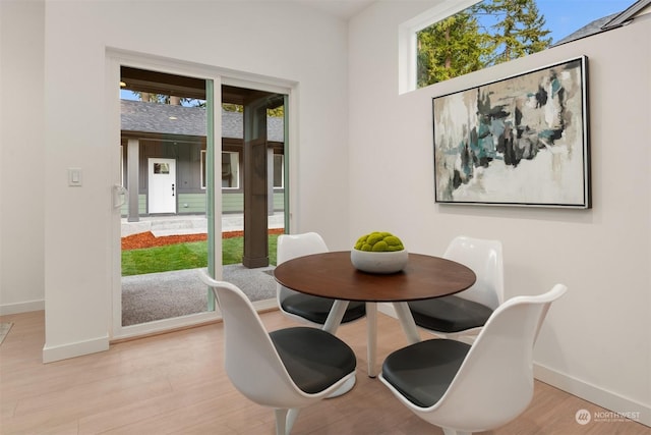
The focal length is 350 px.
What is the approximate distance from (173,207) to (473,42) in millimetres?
2942

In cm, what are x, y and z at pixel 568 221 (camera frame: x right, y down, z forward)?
(148, 2, 212)

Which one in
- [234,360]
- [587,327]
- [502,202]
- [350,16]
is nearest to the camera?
[234,360]

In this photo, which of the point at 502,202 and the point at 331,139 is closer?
the point at 502,202

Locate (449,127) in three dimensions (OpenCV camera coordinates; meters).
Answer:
(0.99, -0.72, 2.79)

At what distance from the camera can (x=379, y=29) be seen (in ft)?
11.3

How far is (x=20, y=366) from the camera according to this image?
2402mm

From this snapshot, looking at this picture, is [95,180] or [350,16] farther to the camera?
[350,16]

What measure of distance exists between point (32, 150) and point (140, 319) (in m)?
2.15

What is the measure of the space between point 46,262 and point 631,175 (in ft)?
12.1

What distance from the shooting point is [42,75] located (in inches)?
140

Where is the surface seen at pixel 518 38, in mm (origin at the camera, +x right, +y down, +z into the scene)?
(1409, -1308, 2539)

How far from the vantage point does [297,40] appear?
11.5ft

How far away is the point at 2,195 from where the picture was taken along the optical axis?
343 centimetres

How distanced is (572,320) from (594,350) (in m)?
0.19

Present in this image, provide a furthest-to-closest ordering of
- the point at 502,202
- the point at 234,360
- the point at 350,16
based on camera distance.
the point at 350,16 → the point at 502,202 → the point at 234,360

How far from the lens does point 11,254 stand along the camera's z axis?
3494mm

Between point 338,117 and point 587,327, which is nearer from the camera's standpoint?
point 587,327

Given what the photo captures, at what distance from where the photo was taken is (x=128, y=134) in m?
2.85

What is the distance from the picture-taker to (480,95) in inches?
100

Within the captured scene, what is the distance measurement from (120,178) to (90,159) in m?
0.28

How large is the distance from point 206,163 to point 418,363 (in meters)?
2.54

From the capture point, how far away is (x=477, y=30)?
9.23 ft
